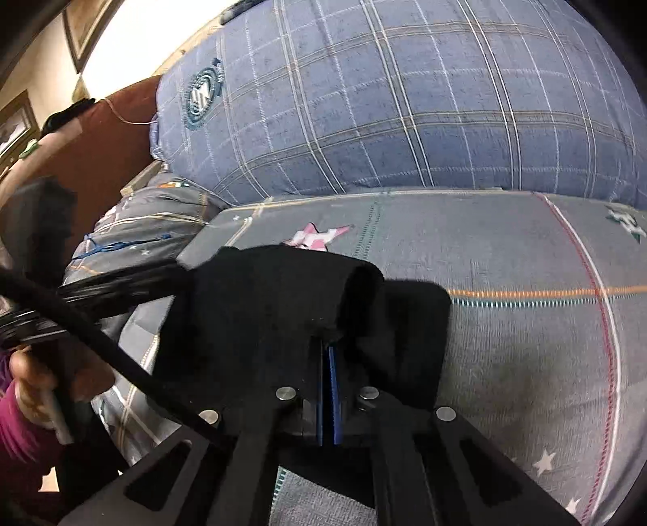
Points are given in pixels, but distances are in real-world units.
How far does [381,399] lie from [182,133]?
65.2 cm

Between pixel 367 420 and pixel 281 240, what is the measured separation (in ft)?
0.915

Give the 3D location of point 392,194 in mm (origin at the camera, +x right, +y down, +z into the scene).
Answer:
(104, -120, 330)

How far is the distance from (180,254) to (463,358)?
19.27 inches

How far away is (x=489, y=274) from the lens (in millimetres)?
174

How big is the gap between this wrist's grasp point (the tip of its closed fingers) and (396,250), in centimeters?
14.2

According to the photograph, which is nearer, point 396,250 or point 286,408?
point 286,408

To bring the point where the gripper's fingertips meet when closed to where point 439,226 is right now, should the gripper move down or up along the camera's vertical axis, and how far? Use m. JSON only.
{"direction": "up", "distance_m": 0.092}

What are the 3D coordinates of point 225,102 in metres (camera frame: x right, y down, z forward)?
(-0.191, -0.355, 0.384)

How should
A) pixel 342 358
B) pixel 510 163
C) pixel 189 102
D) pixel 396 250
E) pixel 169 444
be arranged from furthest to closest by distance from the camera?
pixel 189 102
pixel 510 163
pixel 396 250
pixel 342 358
pixel 169 444

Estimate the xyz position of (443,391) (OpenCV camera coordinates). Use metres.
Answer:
(0.078, 0.071, 0.132)

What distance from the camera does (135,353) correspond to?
0.908ft

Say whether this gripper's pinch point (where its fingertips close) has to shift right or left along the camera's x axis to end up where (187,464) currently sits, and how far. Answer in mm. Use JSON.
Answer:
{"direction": "left", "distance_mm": 36}

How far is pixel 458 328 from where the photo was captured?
0.155 meters

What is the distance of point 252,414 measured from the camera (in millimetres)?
66

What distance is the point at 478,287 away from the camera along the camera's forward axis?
0.169m

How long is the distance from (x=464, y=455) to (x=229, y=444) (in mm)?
65

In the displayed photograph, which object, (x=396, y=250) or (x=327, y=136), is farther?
(x=327, y=136)

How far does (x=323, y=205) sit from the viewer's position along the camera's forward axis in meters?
0.361

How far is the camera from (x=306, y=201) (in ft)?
1.345

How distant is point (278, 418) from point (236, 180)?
1.642 ft

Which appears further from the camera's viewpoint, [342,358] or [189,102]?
[189,102]

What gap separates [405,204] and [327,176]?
17.1 cm

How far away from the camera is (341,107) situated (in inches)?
12.54

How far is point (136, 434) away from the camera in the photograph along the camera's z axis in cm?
18.6

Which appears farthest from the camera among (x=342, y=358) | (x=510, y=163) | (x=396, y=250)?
(x=510, y=163)

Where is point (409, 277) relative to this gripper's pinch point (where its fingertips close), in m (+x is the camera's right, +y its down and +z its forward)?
(0.075, -0.038, 0.074)
